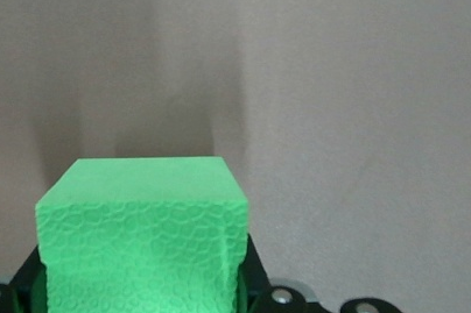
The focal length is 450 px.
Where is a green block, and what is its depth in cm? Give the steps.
Location: (142, 236)
Edge pixels: (47, 267), (238, 267)
Span in pixels = 238 - 47 = 191 px
True span ≈ 5.5 cm
Distance = focal length * true span / span in pixels = 450 * 5.5 / 191 = 13.0 cm
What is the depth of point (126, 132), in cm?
19.7
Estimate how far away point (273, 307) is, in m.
0.109
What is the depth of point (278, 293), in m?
0.115
